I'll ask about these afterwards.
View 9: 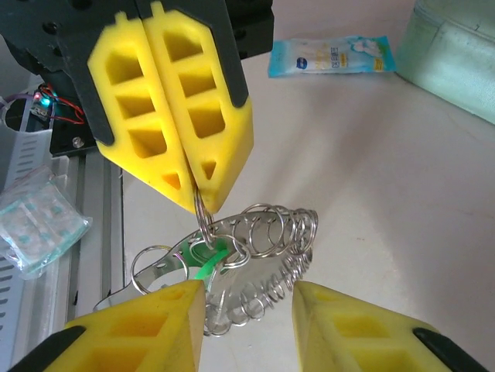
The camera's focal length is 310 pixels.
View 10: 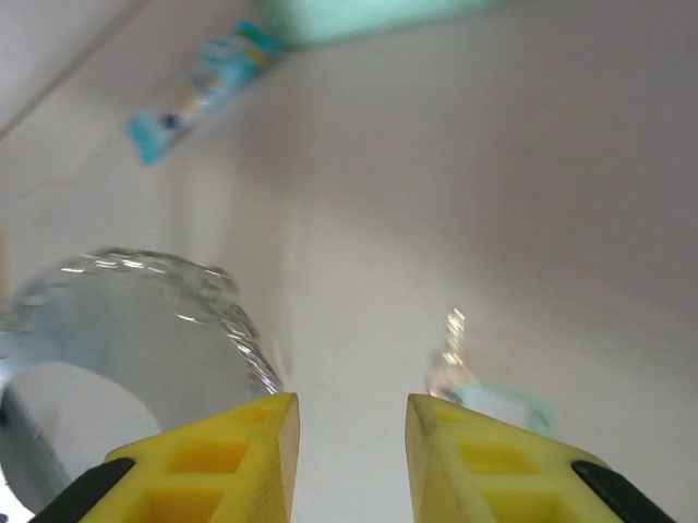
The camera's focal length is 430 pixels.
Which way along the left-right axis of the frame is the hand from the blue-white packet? right
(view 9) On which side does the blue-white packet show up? right
